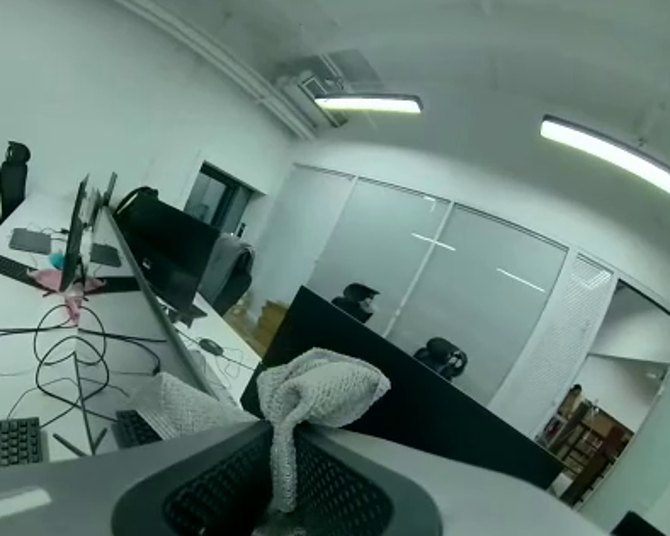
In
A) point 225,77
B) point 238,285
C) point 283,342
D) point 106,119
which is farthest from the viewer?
point 225,77

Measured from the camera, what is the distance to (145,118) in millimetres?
2186

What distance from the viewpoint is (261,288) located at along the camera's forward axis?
11.803 ft

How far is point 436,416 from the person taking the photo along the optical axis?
383 millimetres

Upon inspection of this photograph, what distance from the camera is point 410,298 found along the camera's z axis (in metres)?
2.564

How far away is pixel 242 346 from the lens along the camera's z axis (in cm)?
113.5

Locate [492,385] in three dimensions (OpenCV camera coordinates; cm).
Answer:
(144.0, 99.6, 203.4)

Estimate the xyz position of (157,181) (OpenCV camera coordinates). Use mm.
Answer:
(-2065, -1101, 2562)

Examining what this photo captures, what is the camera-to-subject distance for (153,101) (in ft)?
7.170

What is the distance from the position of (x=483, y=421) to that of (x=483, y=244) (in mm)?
2363

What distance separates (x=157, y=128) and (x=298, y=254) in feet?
7.619

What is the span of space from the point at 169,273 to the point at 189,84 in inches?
110.50

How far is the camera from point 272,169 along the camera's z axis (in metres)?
3.828

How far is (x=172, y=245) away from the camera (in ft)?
3.288

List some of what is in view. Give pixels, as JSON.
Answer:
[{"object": "cloth", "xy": [320, 380]}]

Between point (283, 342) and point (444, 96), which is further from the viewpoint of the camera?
point (444, 96)

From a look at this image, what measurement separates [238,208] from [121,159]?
198.1cm

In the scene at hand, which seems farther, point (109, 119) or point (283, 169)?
point (283, 169)
